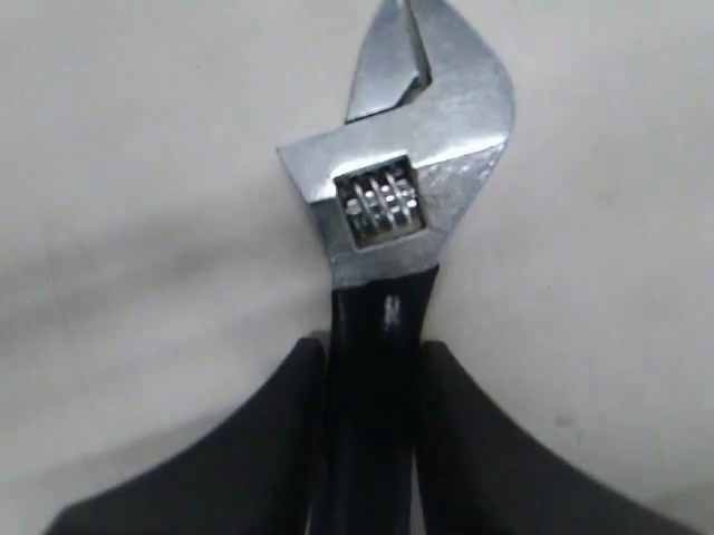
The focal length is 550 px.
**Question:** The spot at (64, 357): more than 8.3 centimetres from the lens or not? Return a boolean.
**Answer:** True

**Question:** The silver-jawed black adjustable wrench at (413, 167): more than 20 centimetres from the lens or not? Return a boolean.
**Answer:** False

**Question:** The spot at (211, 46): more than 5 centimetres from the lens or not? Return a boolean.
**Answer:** True

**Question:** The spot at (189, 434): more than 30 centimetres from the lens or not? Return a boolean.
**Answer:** False

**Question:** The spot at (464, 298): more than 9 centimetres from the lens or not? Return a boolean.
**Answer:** True

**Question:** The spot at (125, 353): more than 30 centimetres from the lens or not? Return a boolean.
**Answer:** False

